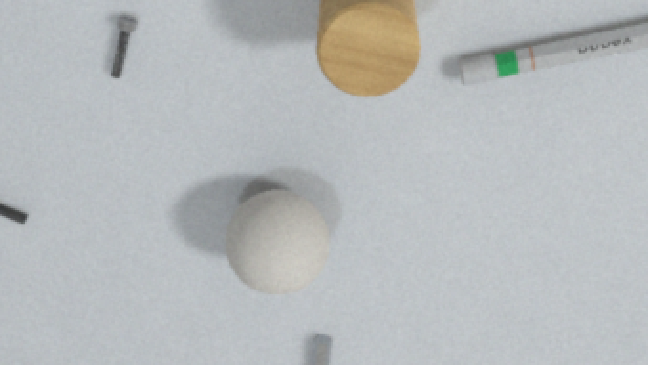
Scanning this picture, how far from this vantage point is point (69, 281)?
17.46 inches

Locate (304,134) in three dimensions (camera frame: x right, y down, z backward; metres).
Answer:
(-0.008, -0.019, -0.399)

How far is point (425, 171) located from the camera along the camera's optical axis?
40.7 cm

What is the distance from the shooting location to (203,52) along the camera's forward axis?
38.0 cm

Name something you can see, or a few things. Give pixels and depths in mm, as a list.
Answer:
- bolt (125,27): 367 mm
- cylinder (367,25): 319 mm
- pencil (643,35): 362 mm
- ball (278,241): 381 mm

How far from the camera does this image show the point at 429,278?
1.434ft

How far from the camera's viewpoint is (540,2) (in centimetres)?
36.6

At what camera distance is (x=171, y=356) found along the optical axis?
1.532 feet

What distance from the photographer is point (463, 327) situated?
0.453 m

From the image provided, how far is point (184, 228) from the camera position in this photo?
42.6 centimetres
